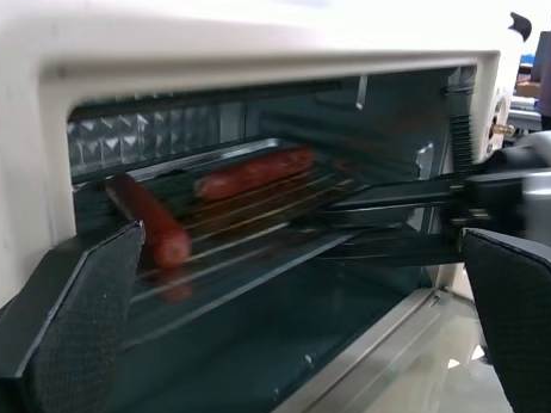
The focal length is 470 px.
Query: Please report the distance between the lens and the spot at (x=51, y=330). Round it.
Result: 0.06 metres.
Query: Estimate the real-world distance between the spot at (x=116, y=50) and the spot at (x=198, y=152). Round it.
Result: 0.33 metres.
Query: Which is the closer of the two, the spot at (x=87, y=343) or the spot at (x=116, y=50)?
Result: The spot at (x=87, y=343).
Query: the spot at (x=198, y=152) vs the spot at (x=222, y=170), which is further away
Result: The spot at (x=198, y=152).
